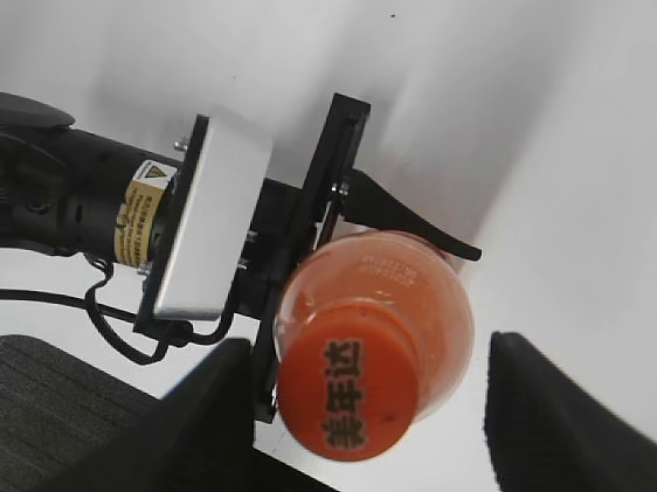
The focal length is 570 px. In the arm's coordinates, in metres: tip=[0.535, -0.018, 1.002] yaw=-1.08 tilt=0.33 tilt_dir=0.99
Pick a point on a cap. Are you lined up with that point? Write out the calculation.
Cap: at (347, 397)
Going straight down, the gripper lands at: (371, 379)
Gap right in the picture ≈ -0.004 m
Gap up in the picture ≈ 0.000 m
Picture right, in the arm's axes = (cos(yaw), sin(yaw)) = (cos(-1.08), sin(-1.08)) = (0.471, -0.882)
Picture up, in the arm's axes = (-sin(yaw), cos(yaw)) = (0.882, 0.471)
Move = gap right × picture right + gap up × picture up = -0.004 × (0.471, -0.882) + 0.000 × (0.882, 0.471) = (-0.002, 0.004) m
Goal = tip + move = (0.535, -0.018) + (-0.002, 0.004) = (0.533, -0.014) m
Distance to move = √((-0.002)² + 0.004²) = 0.004 m
Lined up (within 0.02 m)? 0.004 < 0.02, so yes
